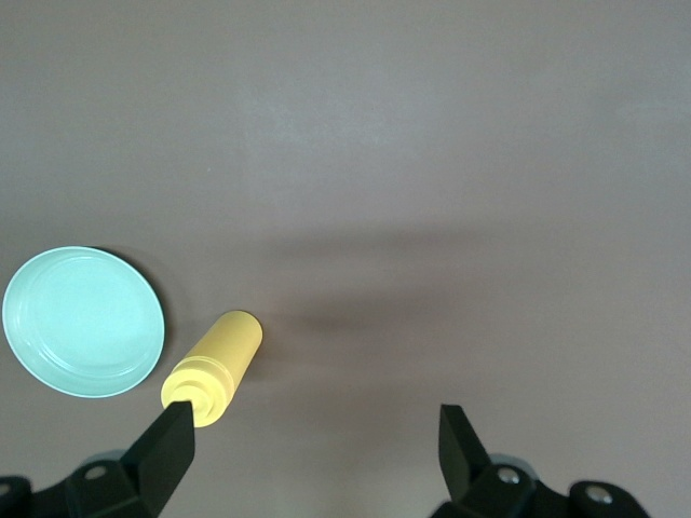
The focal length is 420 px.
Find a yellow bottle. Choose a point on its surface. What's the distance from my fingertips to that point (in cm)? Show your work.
Where the fingertips would meet: pixel (320, 412), depth ≈ 16.4 cm
Yellow bottle: pixel (207, 377), depth ≈ 37.8 cm
Ahead = object depth - fingertip depth = 37.8 - 16.4 = 21.4 cm
Right of the fingertips ≈ -11.7 cm
Down from the fingertips ≈ 4.6 cm
Distance = sqrt(ahead^2 + right^2 + down^2) = sqrt(21.4^2 + (-11.7)^2 + 4.6^2) = 24.8 cm
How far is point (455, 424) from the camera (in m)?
0.130
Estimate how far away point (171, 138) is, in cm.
49.7
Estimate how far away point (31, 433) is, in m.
0.574
